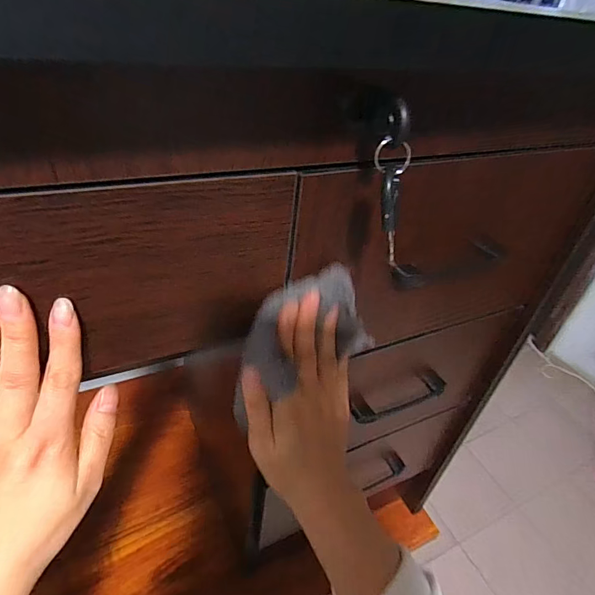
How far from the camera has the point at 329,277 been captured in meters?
0.28

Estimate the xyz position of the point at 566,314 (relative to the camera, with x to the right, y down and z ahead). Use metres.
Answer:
(1.384, 0.087, 2.140)

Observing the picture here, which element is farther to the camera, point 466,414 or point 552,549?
point 552,549

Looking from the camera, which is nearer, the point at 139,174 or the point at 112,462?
the point at 139,174

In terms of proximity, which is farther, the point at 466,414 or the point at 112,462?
the point at 112,462

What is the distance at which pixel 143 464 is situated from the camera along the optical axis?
2.498 feet

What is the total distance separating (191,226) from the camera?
0.723ft

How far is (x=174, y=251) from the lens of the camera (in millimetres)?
227

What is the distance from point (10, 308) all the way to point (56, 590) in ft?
1.94

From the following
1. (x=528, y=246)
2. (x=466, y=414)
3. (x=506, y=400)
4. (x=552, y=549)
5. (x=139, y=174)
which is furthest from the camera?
(x=506, y=400)

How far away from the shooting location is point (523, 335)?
0.47 metres

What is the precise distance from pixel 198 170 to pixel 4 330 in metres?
0.12

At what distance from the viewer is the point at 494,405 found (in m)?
1.82

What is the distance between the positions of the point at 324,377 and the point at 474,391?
325mm

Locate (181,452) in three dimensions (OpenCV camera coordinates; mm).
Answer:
(-225, 300, 806)

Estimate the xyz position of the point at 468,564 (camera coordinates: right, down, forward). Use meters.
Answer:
(0.575, 0.895, 1.393)

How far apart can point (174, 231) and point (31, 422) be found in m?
0.12

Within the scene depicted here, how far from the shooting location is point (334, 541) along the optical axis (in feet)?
0.95

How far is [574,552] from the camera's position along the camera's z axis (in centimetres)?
150.3

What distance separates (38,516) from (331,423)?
18.7 centimetres

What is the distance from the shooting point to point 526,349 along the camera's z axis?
2109 millimetres

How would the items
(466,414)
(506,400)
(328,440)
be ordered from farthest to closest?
(506,400) → (466,414) → (328,440)

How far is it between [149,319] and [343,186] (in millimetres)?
139
